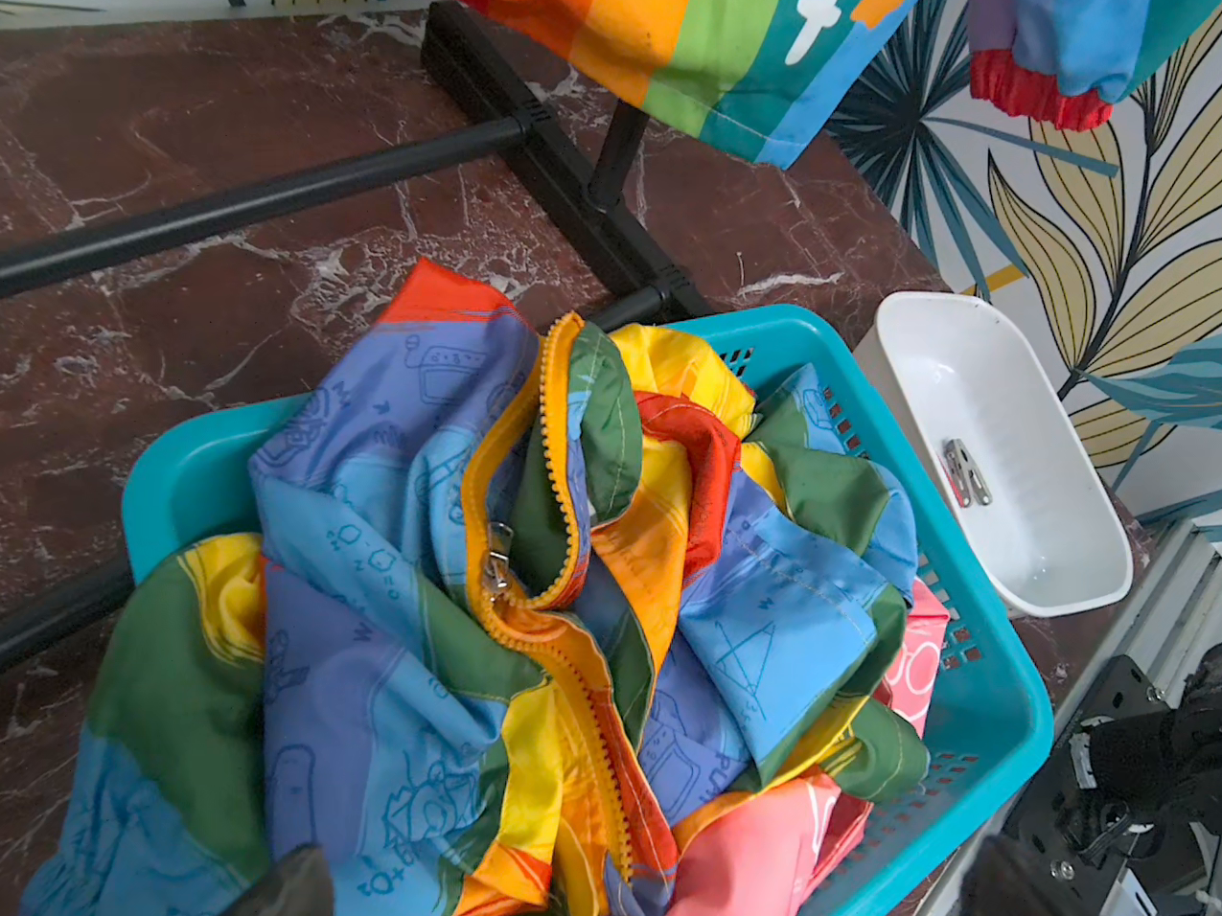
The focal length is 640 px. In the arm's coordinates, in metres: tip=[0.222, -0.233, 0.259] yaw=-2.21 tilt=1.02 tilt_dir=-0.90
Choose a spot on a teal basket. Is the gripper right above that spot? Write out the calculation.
Teal basket: at (188, 496)
Spot straight below the gripper: (486, 872)
Error right in the picture ≈ -0.116 m
Error up in the picture ≈ 0.111 m
Picture right, in the arm's axes = (cos(yaw), sin(yaw)) = (cos(-2.21), sin(-2.21)) = (-0.597, -0.803)
Picture up, in the arm's axes = (-sin(yaw), cos(yaw)) = (0.803, -0.597)
Move = error right * picture right + error up * picture up = -0.116 * (-0.597, -0.803) + 0.111 * (0.803, -0.597) = (0.158, 0.027) m
New position = tip + move = (0.222, -0.233) + (0.158, 0.027) = (0.380, -0.206) m
Length of the move = sqrt(0.158^2 + 0.027^2) = 0.160 m
Lined up (within 0.02 m)? 0.160 >= 0.02, so no
